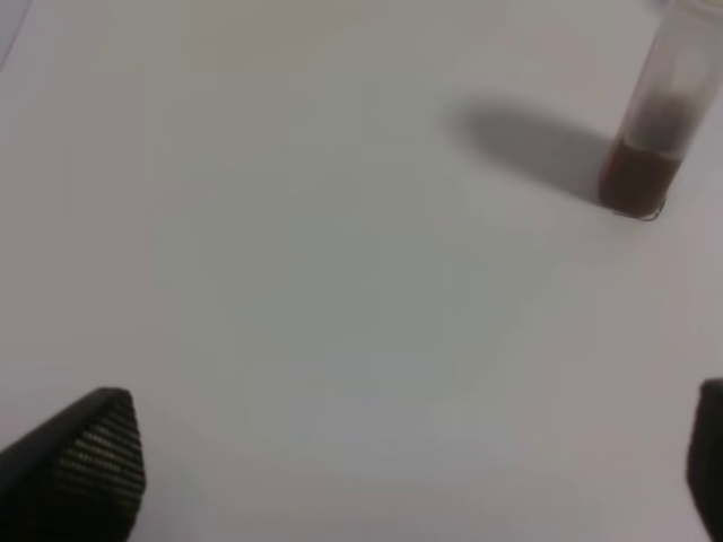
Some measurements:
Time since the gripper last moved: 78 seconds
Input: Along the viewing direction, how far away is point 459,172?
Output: Around 0.436 meters.
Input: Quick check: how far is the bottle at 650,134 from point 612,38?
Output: Roughly 0.186 meters.
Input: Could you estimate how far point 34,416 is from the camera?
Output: It's roughly 0.330 meters from the lens.
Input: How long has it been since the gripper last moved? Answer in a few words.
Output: 78 seconds
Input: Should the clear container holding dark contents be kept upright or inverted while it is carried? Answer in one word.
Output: Upright
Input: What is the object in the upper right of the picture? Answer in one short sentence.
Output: It is a clear bottle or vial with dark brown contents.
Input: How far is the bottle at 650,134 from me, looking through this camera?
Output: It's 0.374 meters away.
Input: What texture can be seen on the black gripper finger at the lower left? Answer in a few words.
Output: Fine parallel ridges
